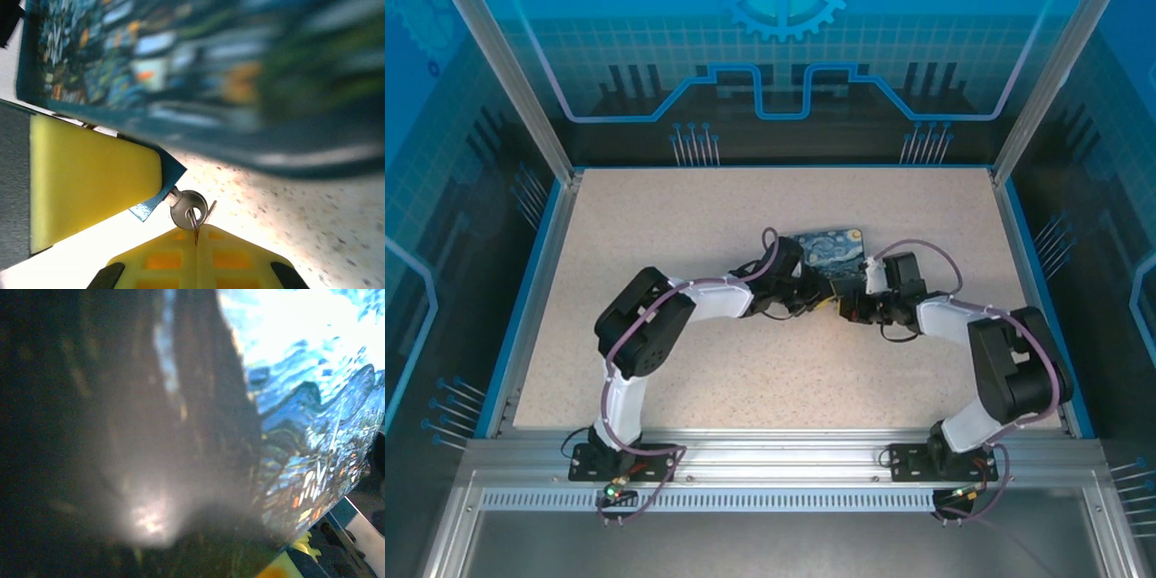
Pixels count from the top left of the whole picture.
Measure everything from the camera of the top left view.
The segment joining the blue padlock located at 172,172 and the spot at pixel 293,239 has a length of 0.066 m.
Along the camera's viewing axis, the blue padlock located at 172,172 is 0.084 m out.
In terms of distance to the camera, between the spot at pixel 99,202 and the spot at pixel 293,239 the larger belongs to the spot at pixel 293,239.
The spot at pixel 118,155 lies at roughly 0.070 m from the camera.
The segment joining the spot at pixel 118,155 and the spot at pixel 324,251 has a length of 0.093 m.
